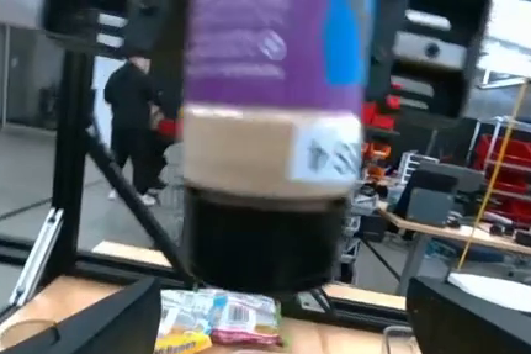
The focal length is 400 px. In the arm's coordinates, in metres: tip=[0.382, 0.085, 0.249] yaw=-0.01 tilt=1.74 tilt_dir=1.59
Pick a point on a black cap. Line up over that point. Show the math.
Black cap: pixel (261, 241)
Where the gripper would land: below the image
Gap right in the image ≈ -0.010 m
Gap up in the image ≈ -0.022 m, ignoring height (the point only appears above the landing spot because of the viewpoint)
Image right, in the arm's axes = (cos(yaw), sin(yaw)) = (cos(-0.01), sin(-0.01)) = (1.000, -0.010)
Image up, in the arm's axes = (-sin(yaw), cos(yaw)) = (0.010, 1.000)
Move = gap right · image right + gap up · image up = -0.010 · (1.000, -0.010) + (-0.022) · (0.010, 1.000) = (-0.010, -0.022) m
Target = tip + move = (0.382, 0.085) + (-0.010, -0.022) = (0.372, 0.063) m
Distance to move = √((-0.010)² + (-0.022)²) = 0.024 m
Lined up before the move (within 0.02 m)? 0.024 ≥ 0.02, so no
